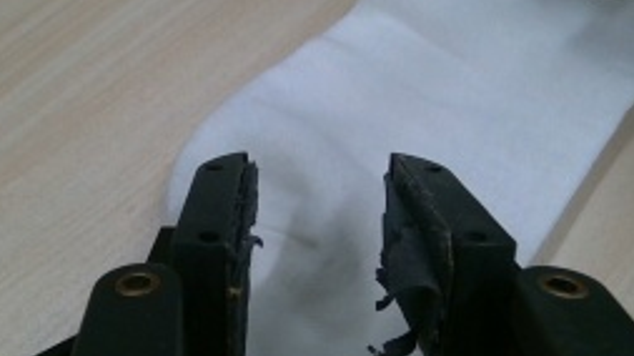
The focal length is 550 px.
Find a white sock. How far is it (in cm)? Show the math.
Location: (482, 71)
Opposite edges: (335, 26), (542, 238)
Size in the image = √((542 - 335)² + (238 - 26)²) = 296 px
True size ≈ 8.3 cm
Depth = focal length × true size / size in the image = 550 × 8.3 / 296 = 15.4 cm
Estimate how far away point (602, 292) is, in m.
0.067
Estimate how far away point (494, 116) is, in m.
0.147
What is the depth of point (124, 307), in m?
0.064
